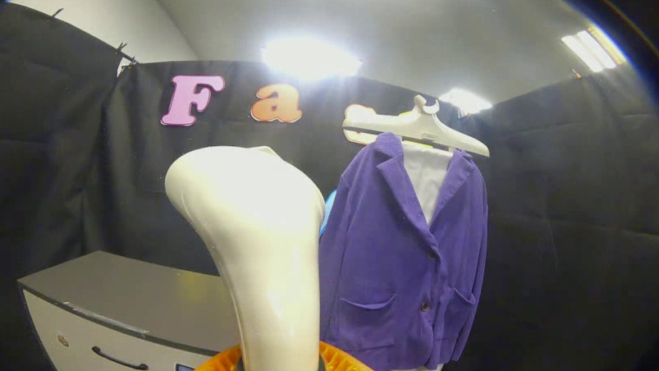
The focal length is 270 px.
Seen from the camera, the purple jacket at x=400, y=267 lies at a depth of 20.4 in.
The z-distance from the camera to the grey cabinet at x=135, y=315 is 12.1 in.
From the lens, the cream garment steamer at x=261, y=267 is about 4.2 in away.
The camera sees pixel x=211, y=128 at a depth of 42.4 in.
